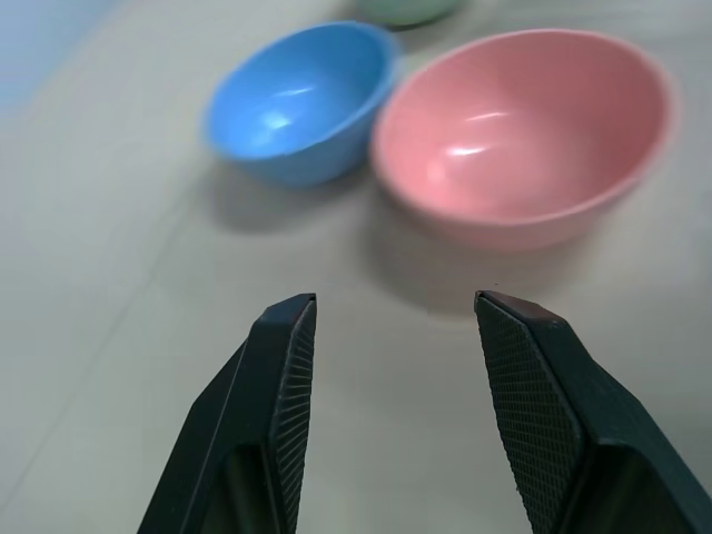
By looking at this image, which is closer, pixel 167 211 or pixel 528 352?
pixel 528 352

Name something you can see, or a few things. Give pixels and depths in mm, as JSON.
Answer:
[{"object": "pink bowl", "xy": [525, 127], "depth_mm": 249}]

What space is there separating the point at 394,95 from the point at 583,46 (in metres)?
0.098

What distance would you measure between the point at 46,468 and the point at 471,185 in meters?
0.288

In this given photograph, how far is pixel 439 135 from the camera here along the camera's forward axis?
10.22 inches

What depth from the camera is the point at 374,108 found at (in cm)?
25.4

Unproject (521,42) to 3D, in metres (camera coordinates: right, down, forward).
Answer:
(0.089, -0.123, 0.236)

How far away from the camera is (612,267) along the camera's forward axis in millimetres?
197

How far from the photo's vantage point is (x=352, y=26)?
293 mm

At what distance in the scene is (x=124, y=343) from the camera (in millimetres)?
273

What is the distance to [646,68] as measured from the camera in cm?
19.5

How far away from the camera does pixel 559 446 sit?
62 mm

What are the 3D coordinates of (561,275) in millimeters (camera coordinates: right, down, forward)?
(95, 3, 203)

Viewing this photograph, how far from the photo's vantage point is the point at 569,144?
23.8 cm

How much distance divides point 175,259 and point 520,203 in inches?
8.74

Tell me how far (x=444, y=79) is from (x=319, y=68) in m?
0.118

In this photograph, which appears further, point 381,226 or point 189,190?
point 189,190

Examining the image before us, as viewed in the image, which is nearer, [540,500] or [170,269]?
[540,500]
